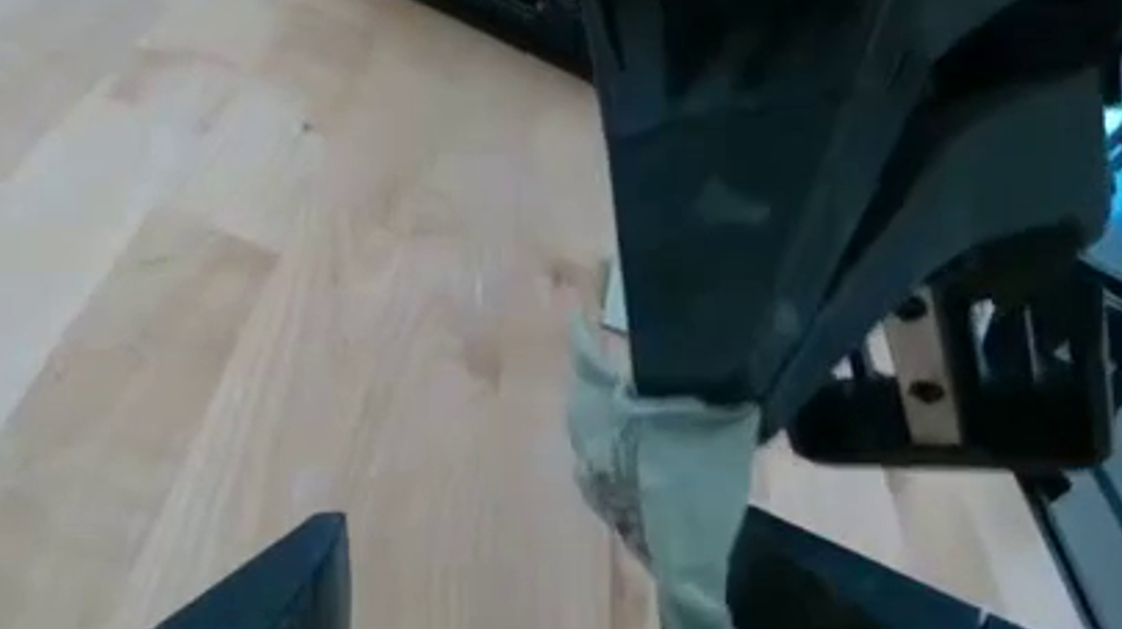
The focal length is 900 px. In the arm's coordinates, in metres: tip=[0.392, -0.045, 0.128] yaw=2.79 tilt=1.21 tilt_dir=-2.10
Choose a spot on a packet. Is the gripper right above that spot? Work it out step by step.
Packet: at (663, 525)
Going straight down, the gripper lands at: (527, 538)
Gap right in the picture ≈ 0.004 m
Gap up in the picture ≈ -0.011 m
Picture right, in the arm's axes = (cos(yaw), sin(yaw)) = (cos(2.79), sin(2.79)) = (-0.939, 0.344)
Picture up, in the arm's axes = (-sin(yaw), cos(yaw)) = (-0.344, -0.939)
Move = gap right * picture right + gap up * picture up = 0.004 * (-0.939, 0.344) + (-0.011) * (-0.344, -0.939) = (0.000, 0.012) m
Target = tip + move = (0.392, -0.045) + (0.000, 0.012) = (0.392, -0.033) m
Length of the move = sqrt(0.000^2 + 0.012^2) = 0.012 m
Lined up (within 0.02 m)? 0.012 < 0.02, so yes
